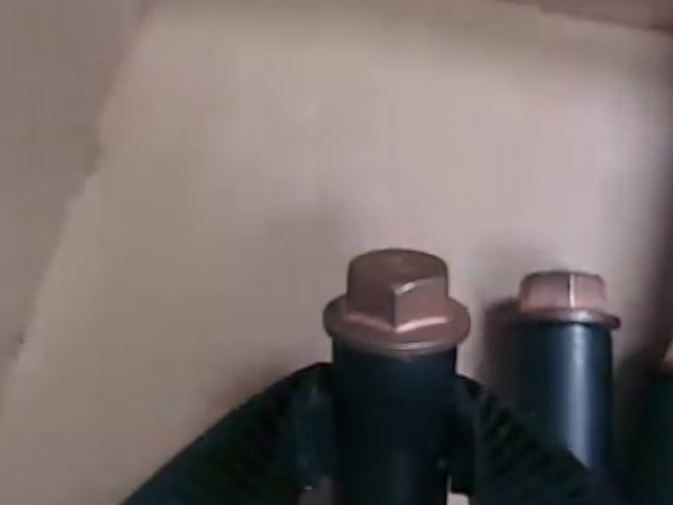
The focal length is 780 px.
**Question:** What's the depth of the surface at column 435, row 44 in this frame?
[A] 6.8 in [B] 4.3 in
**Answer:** [A]

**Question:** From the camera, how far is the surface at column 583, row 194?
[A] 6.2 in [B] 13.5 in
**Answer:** [A]

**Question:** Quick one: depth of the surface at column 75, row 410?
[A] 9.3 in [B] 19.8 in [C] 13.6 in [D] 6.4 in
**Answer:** [D]

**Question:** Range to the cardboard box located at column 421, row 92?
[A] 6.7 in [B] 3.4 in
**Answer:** [A]

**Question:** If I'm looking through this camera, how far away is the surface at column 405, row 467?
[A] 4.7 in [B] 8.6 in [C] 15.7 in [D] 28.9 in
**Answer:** [A]

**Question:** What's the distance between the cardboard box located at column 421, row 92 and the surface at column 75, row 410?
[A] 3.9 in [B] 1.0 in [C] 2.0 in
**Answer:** [A]

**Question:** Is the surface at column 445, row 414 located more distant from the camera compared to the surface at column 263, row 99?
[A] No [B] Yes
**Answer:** [A]

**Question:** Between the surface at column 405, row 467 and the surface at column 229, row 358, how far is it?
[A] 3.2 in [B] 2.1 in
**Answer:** [B]

